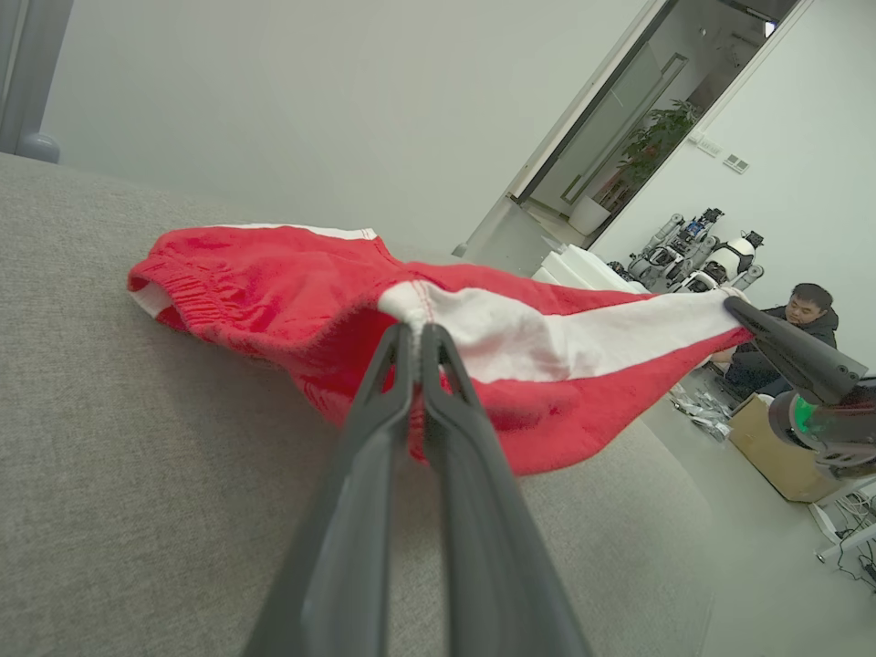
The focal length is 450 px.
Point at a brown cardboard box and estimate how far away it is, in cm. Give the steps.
Pixel: (786, 462)
Edges: (737, 412), (820, 498)
Apparent size = √((820 - 737)² + (498 - 412)²) = 120 px
Physical size ≈ 60.6 cm
Depth = focal length · physical size / apparent size = 450 · 60.6 / 120 = 227.2 cm
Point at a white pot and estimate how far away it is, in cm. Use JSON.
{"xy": [590, 215], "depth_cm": 445.9}
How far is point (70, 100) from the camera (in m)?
0.520
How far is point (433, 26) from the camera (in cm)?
71.8
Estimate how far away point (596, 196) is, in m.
4.409
